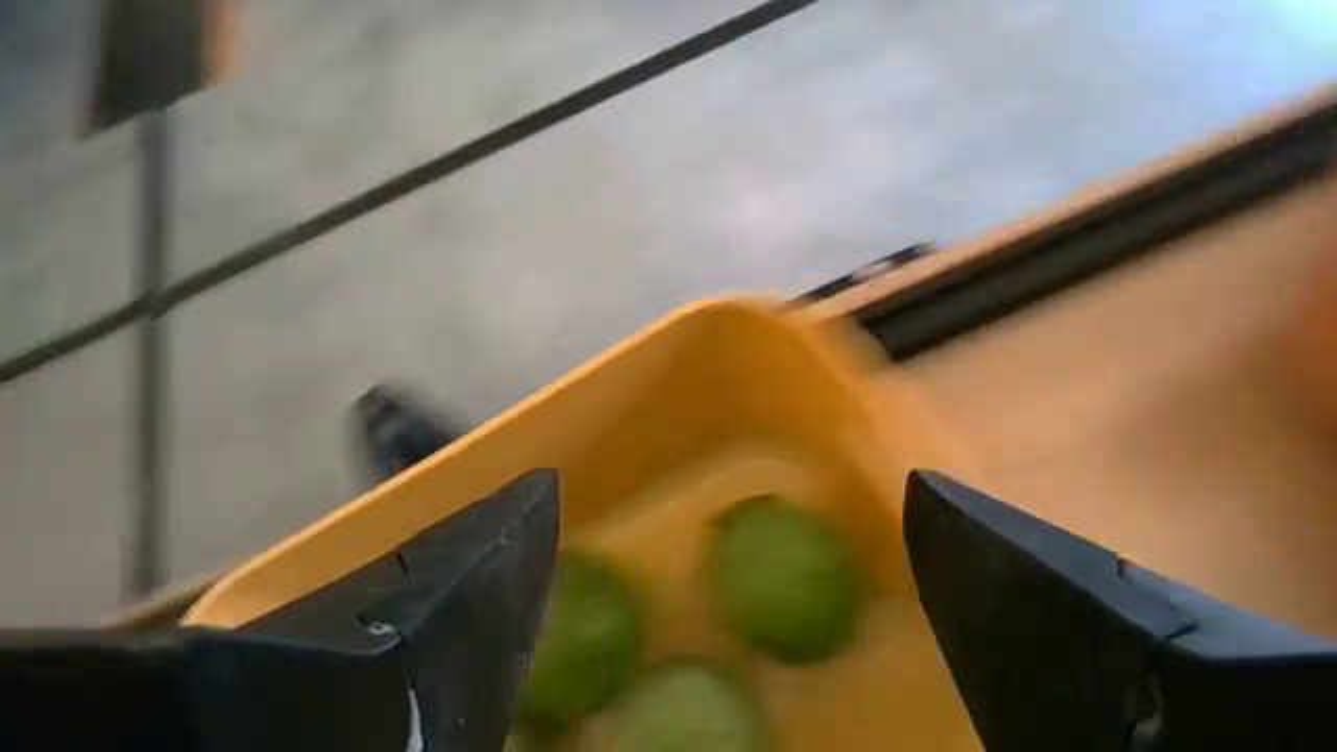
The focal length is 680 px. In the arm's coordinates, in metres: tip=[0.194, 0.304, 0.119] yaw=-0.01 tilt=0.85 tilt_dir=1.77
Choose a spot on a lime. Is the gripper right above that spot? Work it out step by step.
Lime: pixel (782, 573)
Where the gripper would land: (788, 602)
Offset right in the image: about -0.001 m
Offset up in the image: about 0.007 m
Image right, in the arm's axes = (cos(yaw), sin(yaw)) = (cos(-0.01), sin(-0.01)) = (1.000, -0.010)
Image up, in the arm's axes = (-sin(yaw), cos(yaw)) = (0.010, 1.000)
Move = offset right * image right + offset up * image up = -0.001 * (1.000, -0.010) + 0.007 * (0.010, 1.000) = (-0.001, 0.007) m
Target = tip + move = (0.194, 0.304) + (-0.001, 0.007) = (0.193, 0.311) m
Length of the move = sqrt((-0.001)^2 + 0.007^2) = 0.007 m
Lined up (within 0.02 m)? 0.007 < 0.02, so yes
